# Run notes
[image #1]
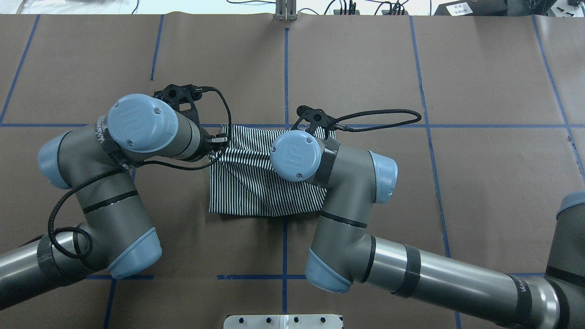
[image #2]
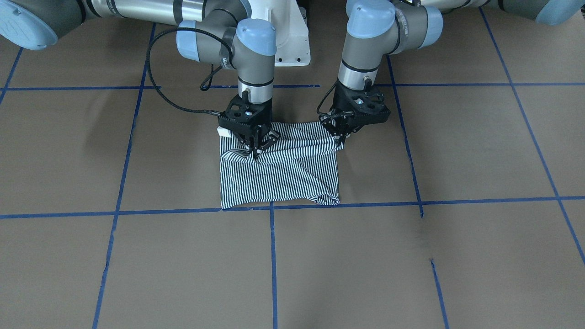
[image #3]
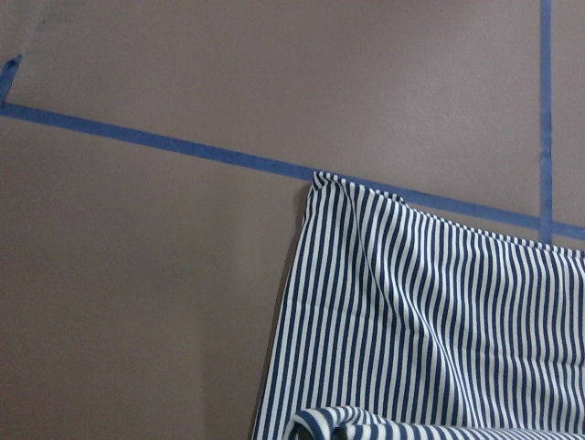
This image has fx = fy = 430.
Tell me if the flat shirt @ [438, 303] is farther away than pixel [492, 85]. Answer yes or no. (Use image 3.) no
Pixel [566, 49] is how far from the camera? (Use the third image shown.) about 357 millimetres
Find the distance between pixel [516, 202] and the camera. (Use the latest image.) about 318 millimetres
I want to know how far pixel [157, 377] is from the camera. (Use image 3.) about 262 millimetres
